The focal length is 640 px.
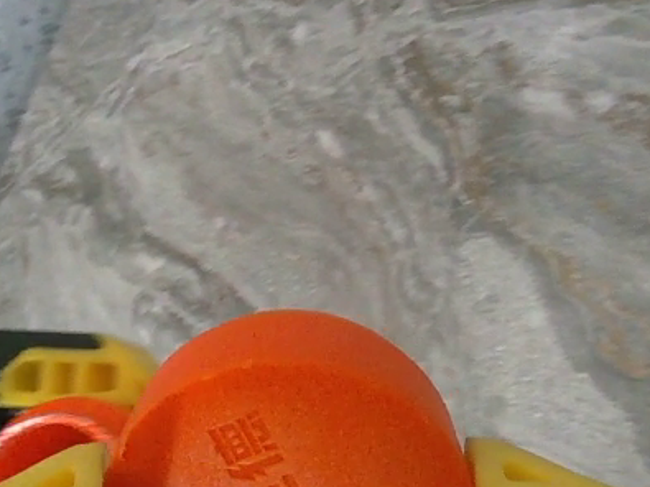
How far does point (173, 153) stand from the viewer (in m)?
0.578

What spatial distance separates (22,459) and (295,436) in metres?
0.115

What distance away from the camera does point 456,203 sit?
1.392ft

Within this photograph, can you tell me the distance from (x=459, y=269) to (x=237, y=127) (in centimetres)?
23.7

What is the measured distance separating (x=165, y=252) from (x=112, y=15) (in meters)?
0.307

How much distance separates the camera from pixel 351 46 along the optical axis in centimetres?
50.3

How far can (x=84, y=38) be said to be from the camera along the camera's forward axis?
70.4cm

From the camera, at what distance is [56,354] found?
0.215m

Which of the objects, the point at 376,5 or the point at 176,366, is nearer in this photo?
the point at 176,366

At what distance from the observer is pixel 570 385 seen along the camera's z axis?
0.362 meters

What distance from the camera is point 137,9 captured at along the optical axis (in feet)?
2.189

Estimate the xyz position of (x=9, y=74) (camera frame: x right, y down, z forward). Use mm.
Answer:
(-394, -211, 771)

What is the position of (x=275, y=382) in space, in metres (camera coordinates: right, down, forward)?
(-0.006, 0.018, 0.082)

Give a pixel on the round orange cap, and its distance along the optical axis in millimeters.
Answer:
(287, 477), 85 millimeters

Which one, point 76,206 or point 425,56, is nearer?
point 425,56

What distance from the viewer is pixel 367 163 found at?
0.468m

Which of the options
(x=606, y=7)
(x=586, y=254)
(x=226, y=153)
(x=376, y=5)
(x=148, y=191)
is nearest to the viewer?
(x=586, y=254)

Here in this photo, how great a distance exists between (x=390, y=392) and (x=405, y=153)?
383 millimetres
